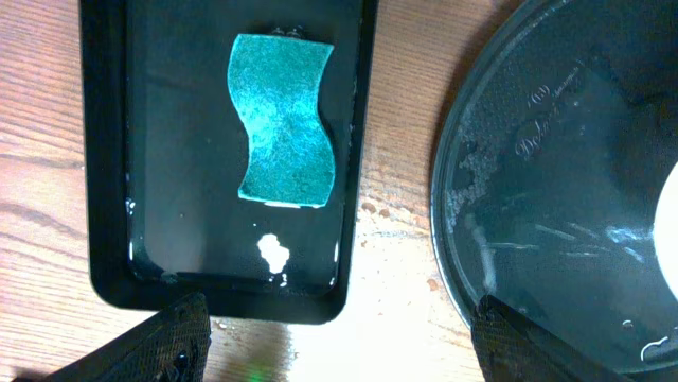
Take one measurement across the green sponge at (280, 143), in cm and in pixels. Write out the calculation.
Actual size ≈ 11.2 cm
Endpoints: (279, 38), (282, 205)
Size in pixels = sqrt((282 - 279)^2 + (205 - 38)^2) = 167 px
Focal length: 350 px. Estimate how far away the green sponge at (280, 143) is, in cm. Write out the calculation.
Distance = focal length * actual size / size in pixels = 350 * 11.2 / 167 = 23.5 cm
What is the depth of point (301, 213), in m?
0.278
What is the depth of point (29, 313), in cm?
29.5
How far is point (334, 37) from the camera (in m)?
0.253
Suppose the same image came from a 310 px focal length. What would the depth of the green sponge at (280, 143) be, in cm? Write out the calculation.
Distance = focal length * actual size / size in pixels = 310 * 11.2 / 167 = 20.8 cm
